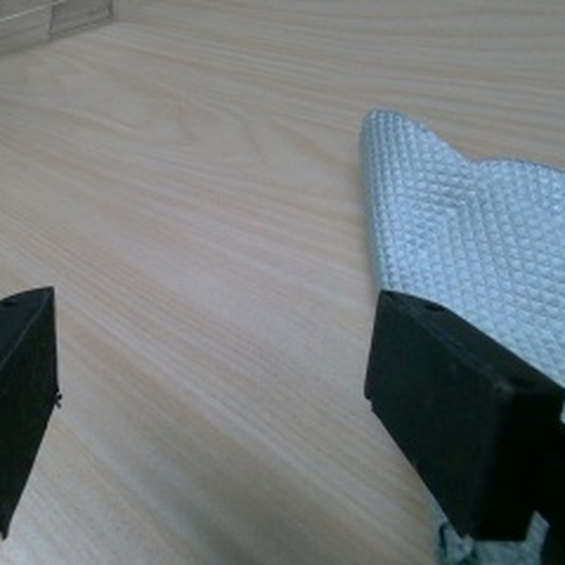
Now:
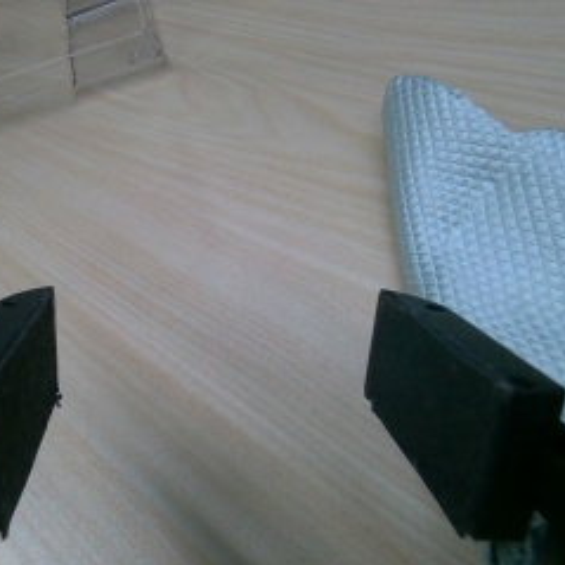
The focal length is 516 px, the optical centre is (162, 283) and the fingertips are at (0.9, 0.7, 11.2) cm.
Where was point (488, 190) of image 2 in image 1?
[451, 215]
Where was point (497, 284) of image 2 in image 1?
[458, 301]
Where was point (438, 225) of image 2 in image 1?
[406, 247]
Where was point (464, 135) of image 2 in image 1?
[429, 166]
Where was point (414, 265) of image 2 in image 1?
[384, 284]
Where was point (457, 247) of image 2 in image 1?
[423, 267]
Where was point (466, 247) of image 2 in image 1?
[431, 267]
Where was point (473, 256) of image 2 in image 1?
[437, 275]
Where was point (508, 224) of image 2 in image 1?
[468, 246]
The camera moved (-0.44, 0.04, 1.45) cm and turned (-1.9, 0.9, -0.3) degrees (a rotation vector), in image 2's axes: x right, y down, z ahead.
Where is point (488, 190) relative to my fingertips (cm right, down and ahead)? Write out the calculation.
In image 1: (451, 215)
Lens distortion: small
Corrected for the turn = (451, 215) rotated by (1.9, -0.9, 0.3) degrees = (442, 200)
Shift in x = 442 - 488 = -46 px
Pixels from centre = 442 - 162 = 280 px
Depth = (focal length × move right - pixels from centre × move ahead) / shift = (516 × (-0.44) - 280 × 1.45) / (-46) = (-227.04 - 406) / (-46) = -633.04 / (-46) = 13.8 cm
Right of the camera = (x - centre x) × depth / focal length = (488 - 162) × 13.8 / 516 = 8.7 cm
Down from the camera = (y - centre y) × depth / focal length = (190 - 283) × 13.8 / 516 = -2.5 cm
From the fingertips = (right, down, depth) - fingertips = (8.7, -2.5, 13.8) - (0.9, 0.7, 11.2) = (7.8, -3.2, 2.6) cm
If I closed now, would that point be between the fingertips? no
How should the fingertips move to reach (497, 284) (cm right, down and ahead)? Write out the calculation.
In image 1: (458, 301)
Lens distortion: small
Corrected for the turn = (458, 301) rotated by (1.9, -0.9, 0.3) degrees = (447, 285)
Shift in x = 447 - 497 = -50 px
Pixels from centre = 447 - 162 = 285 px
Depth = (focal length × move right - pixels from centre × move ahead) / shift = (516 × (-0.44) - 285 × 1.45) / (-50) = (-227.04 - 413.25) / (-50) = -640.29 / (-50) = 12.8 cm
Right of the camera = (x - centre x) × depth / focal length = (497 - 162) × 12.8 / 516 = 8.3 cm
Down from the camera = (y - centre y) × depth / focal length = (284 - 283) × 12.8 / 516 = 0.0 cm
From the fingertips = (right, down, depth) - fingertips = (8.3, 0.0, 12.8) - (0.9, 0.7, 11.2) = (7.4, -0.7, 1.6) cm
If I closed now, would that point be between the fingertips? no
